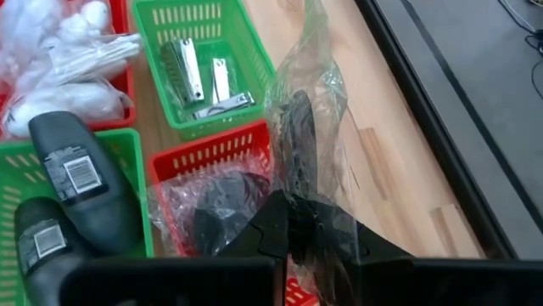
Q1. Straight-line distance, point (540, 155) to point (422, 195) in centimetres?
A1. around 197.1 cm

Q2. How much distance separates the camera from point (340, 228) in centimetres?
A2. around 7.1 cm

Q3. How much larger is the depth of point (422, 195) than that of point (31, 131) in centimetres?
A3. around 14.2 cm

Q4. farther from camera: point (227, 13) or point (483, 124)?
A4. point (483, 124)

